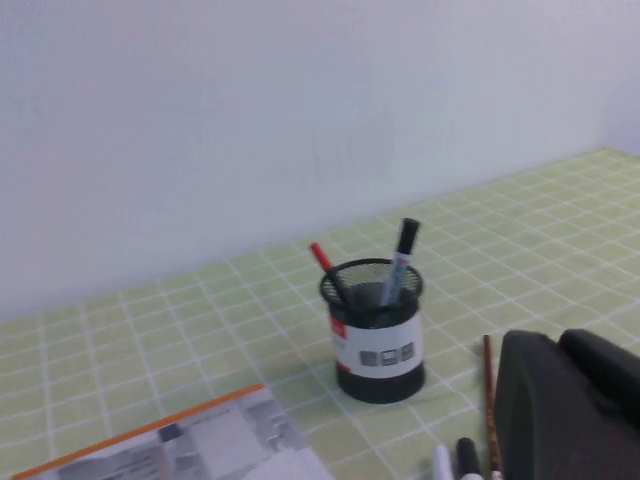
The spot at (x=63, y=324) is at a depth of 0.710 m.
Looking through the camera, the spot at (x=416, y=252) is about 0.767 m away.
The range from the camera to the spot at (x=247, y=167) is 0.798 m.
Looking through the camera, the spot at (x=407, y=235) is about 0.518 m away.
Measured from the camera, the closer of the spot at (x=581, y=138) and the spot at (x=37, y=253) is the spot at (x=37, y=253).
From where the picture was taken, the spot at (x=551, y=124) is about 0.996 m away.
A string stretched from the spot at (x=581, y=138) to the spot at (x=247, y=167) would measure 0.596 m.
